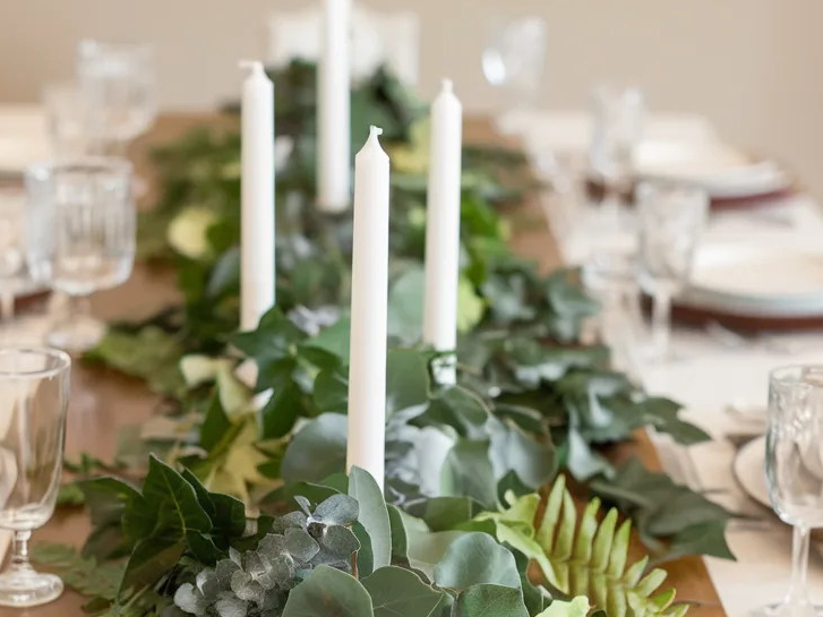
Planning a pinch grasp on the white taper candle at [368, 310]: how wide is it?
2 cm.
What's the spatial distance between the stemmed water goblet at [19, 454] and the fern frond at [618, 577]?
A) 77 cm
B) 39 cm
B)
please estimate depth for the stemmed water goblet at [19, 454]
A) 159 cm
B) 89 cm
A)
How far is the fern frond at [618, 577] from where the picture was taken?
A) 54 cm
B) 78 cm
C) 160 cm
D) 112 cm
C)
